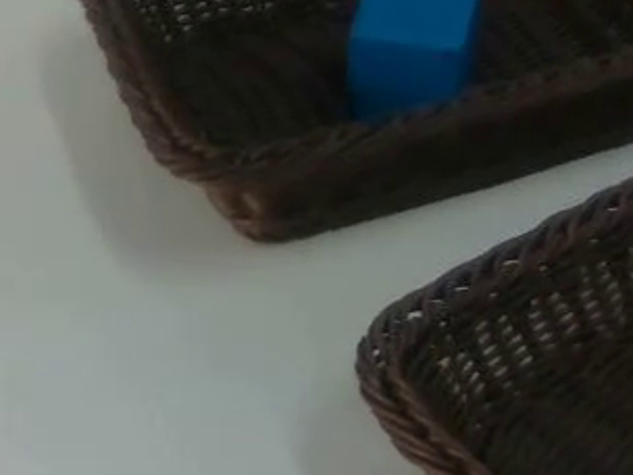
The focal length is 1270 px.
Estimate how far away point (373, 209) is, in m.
0.561
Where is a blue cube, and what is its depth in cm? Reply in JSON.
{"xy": [415, 30], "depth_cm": 54.8}
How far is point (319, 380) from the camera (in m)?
0.513
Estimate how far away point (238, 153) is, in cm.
49.8
